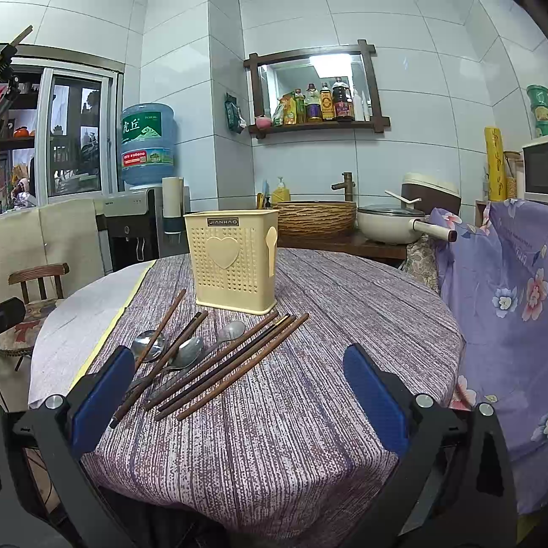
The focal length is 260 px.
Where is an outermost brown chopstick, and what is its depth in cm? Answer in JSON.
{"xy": [300, 320], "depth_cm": 35.7}
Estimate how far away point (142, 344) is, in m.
0.292
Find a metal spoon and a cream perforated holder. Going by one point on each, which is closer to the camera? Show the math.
Metal spoon: at (141, 339), depth ≈ 29.9 cm
Cream perforated holder: at (232, 246), depth ≈ 37.7 cm
Compare the depths: 29.9 < 37.7
Answer: metal spoon
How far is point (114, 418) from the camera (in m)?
0.188
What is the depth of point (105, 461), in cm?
14.3
